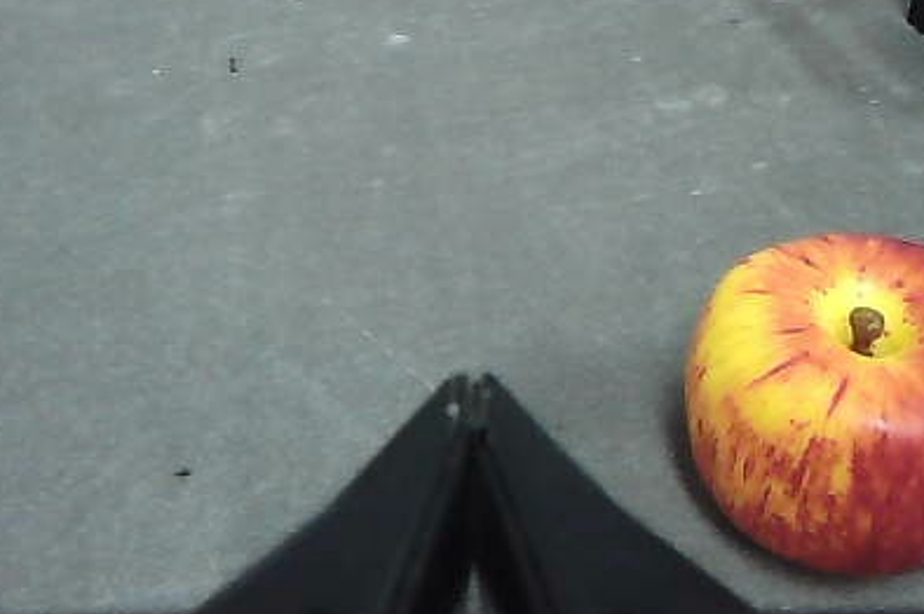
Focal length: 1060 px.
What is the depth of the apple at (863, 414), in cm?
23.1
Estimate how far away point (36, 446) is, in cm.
28.8
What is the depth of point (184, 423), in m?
0.292
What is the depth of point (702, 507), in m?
0.264
